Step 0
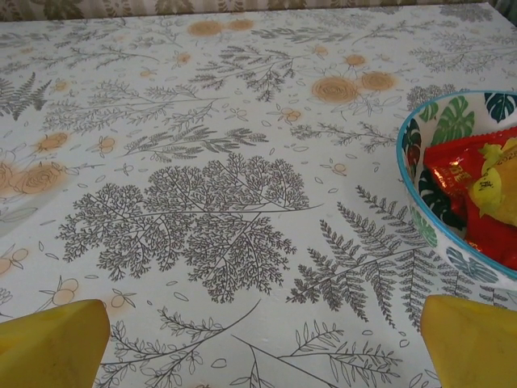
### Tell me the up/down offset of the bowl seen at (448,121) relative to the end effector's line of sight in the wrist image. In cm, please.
Up: 3.3 centimeters.

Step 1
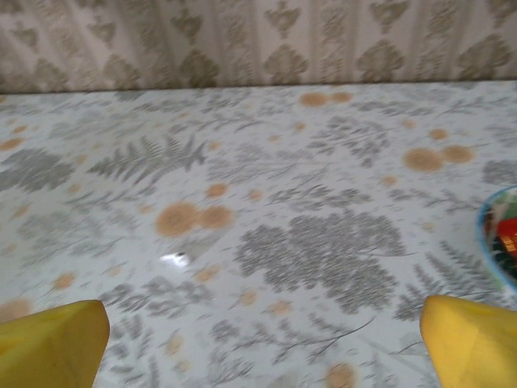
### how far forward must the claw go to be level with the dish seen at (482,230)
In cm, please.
About 12.7 centimeters.

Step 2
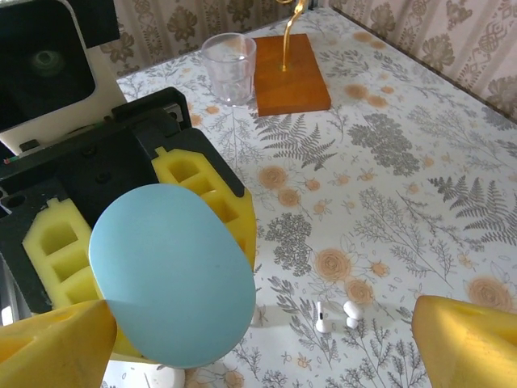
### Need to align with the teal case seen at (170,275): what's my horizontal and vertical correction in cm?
Left: 2.7 centimeters and up: 1.2 centimeters.

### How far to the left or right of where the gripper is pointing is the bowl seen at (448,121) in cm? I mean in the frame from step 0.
Right: 10.7 centimeters.

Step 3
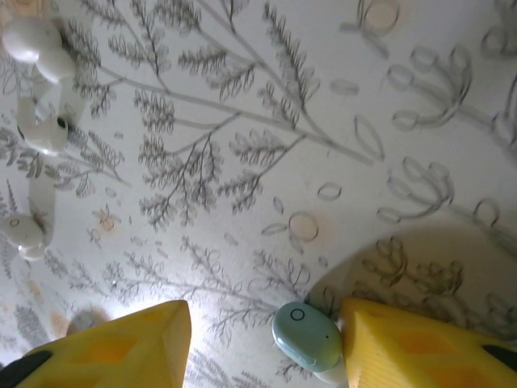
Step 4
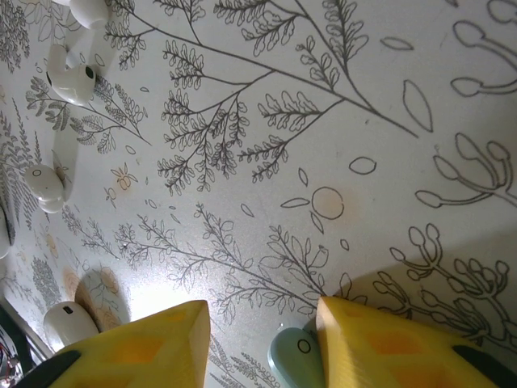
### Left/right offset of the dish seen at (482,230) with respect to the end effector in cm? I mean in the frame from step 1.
Right: 16.4 centimeters.

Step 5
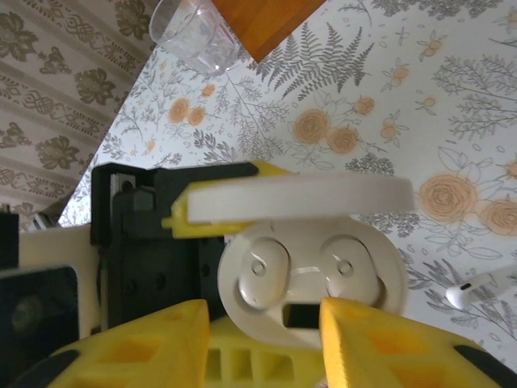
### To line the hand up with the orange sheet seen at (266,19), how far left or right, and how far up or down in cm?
Right: 0.9 centimeters and up: 10.3 centimeters.

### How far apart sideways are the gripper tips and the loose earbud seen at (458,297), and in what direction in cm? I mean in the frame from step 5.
Right: 14.1 centimeters.

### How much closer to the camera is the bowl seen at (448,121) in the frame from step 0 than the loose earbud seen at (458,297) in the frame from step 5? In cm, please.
4.4 centimeters.

